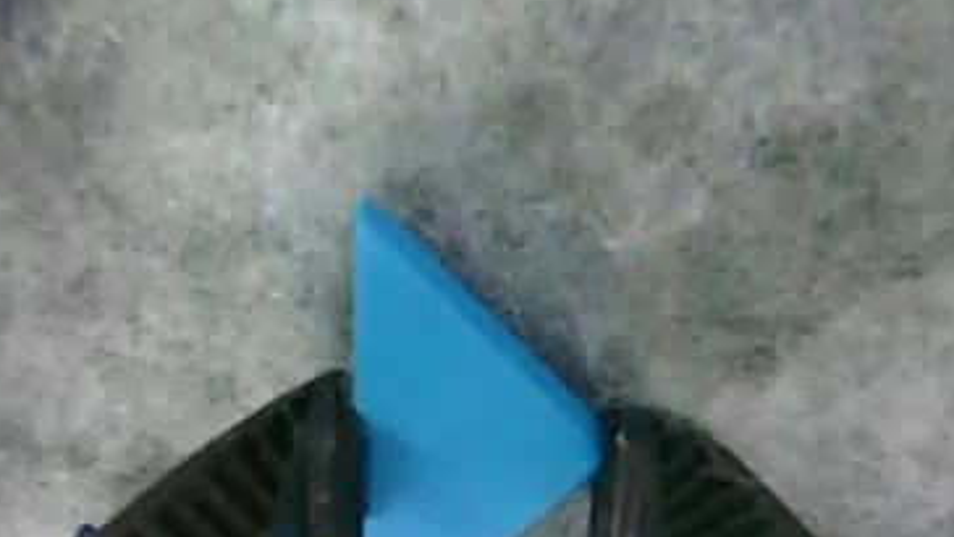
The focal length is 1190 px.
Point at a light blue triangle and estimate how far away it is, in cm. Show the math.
Location: (449, 391)
Endpoints: (363, 423), (596, 418)
Apparent size = √((596 - 363)² + (423 - 418)²) = 233 px
Physical size ≈ 2.2 cm
Distance from the camera = focal length × physical size / apparent size = 1190 × 2.2 / 233 = 11.2 cm
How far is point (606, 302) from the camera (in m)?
0.12
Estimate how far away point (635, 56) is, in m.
0.11
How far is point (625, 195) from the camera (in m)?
0.11
